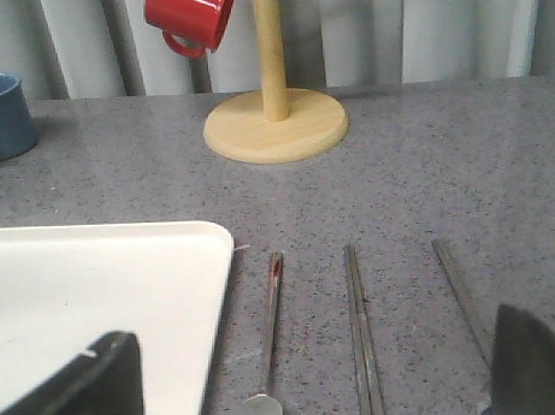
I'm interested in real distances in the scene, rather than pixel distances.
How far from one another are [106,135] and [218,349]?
335mm

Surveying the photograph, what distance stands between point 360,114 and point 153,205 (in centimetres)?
24.3

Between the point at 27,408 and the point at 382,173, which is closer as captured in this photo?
the point at 27,408

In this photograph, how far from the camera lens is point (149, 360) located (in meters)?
0.373

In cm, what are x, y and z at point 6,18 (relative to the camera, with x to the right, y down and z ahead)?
(-30.6, -21.4, 69.5)

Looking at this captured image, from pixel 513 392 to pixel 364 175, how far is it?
429 mm

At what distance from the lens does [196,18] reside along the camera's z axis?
0.524 metres

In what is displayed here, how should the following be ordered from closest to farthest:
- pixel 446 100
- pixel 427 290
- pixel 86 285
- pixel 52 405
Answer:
1. pixel 52 405
2. pixel 427 290
3. pixel 86 285
4. pixel 446 100

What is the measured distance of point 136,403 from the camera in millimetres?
114

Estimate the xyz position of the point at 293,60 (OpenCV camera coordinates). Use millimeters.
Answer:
(19, -174, 702)

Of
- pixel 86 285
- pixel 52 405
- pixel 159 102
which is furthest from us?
pixel 159 102

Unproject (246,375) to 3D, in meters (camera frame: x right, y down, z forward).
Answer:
(-0.019, 0.101, 0.357)

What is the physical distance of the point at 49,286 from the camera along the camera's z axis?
1.433 feet

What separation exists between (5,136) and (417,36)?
44.1 centimetres

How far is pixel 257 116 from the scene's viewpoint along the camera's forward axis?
0.615 m

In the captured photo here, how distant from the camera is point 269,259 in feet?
1.458

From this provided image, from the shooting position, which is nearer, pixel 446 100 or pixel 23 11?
pixel 446 100

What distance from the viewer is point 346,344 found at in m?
0.370

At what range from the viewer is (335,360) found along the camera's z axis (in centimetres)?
36.0

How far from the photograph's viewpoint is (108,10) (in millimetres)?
692

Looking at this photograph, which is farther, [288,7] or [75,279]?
[288,7]

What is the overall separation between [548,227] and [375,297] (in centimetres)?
15.4

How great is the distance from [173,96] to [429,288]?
0.415 m
